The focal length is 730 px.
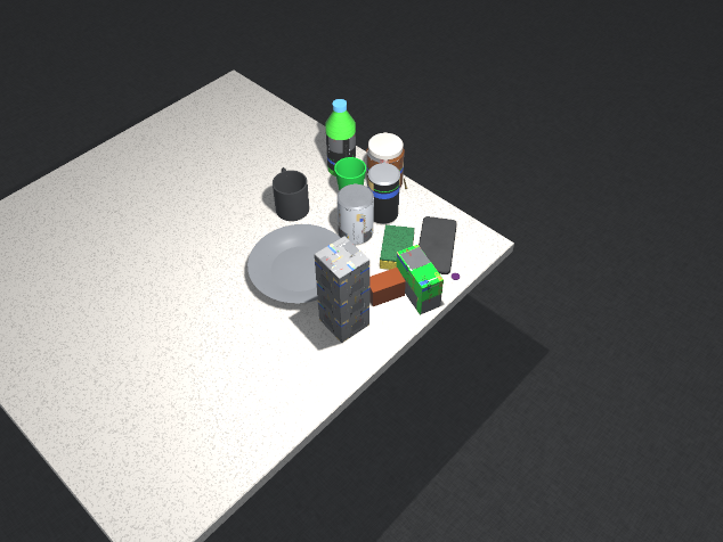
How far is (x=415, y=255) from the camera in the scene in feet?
4.54

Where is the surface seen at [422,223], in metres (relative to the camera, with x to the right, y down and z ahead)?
(0.129, -0.100, 1.544)

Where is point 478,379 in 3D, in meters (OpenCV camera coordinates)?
(0.343, 0.319, 2.161)

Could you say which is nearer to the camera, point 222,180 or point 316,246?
point 316,246

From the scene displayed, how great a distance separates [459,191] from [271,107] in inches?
40.95

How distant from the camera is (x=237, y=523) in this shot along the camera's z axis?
189.4 centimetres

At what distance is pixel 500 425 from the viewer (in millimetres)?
2068

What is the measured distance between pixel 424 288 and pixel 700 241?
1.57 metres

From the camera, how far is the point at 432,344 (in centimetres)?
224.0

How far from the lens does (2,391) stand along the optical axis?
1.30 meters

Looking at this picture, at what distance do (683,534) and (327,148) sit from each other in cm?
131.8

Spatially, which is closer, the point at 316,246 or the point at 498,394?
the point at 316,246

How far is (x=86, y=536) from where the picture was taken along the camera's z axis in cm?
187.2

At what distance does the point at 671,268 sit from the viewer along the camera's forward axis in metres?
2.43

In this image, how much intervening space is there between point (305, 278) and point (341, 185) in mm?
232

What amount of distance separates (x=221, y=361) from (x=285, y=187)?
430 millimetres

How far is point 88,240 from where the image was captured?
152.5cm

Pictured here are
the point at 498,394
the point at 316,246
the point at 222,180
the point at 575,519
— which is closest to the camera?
the point at 316,246

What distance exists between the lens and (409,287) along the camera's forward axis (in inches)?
54.91

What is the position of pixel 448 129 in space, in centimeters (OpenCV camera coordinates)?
(34.8, -56.6, 289.1)

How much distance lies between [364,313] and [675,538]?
111.5cm

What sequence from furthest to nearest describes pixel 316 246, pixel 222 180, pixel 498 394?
pixel 498 394 > pixel 222 180 > pixel 316 246
